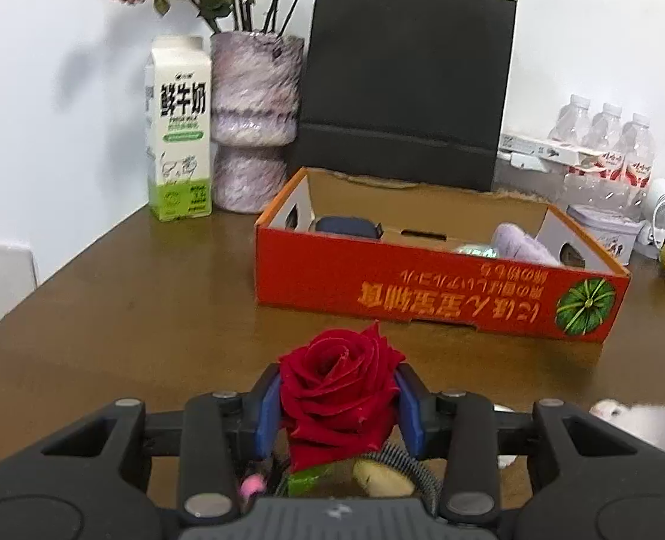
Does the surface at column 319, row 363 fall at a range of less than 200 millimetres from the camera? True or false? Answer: True
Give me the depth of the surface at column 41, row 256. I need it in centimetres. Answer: Approx. 77.0 centimetres
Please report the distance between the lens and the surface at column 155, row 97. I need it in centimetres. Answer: Approx. 46.7 centimetres
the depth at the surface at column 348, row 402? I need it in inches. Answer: Approx. 5.1 inches
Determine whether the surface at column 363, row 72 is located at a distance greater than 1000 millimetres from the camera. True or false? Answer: False
